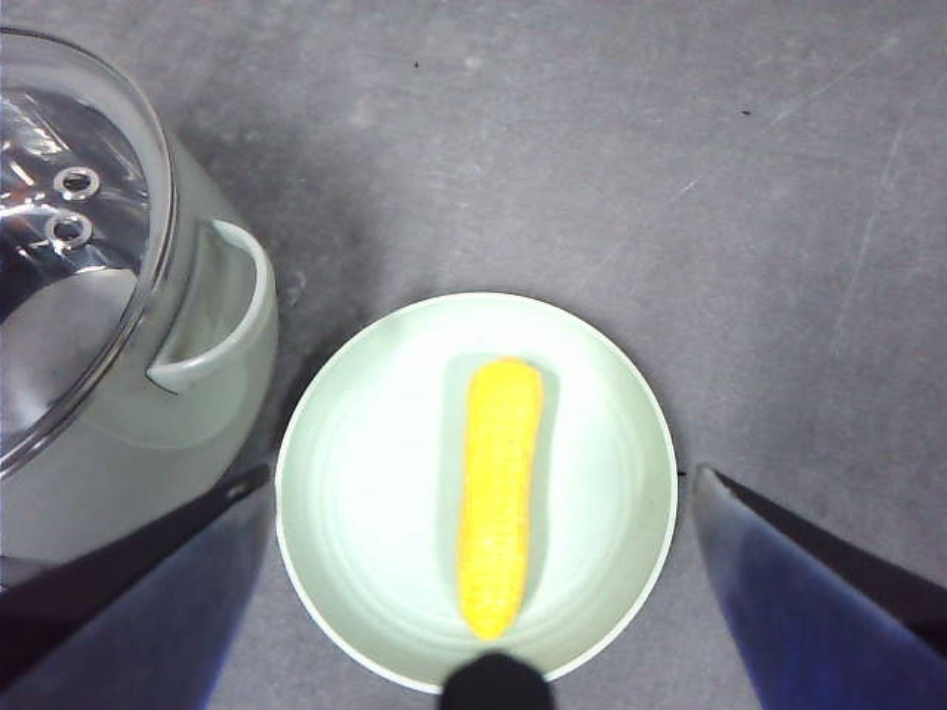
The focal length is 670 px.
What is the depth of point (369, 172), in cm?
44.4
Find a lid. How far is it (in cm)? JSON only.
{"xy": [86, 200], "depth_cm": 35.6}
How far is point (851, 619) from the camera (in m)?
0.09
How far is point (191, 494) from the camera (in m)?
0.33
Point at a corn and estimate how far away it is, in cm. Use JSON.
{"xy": [505, 395], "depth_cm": 33.5}
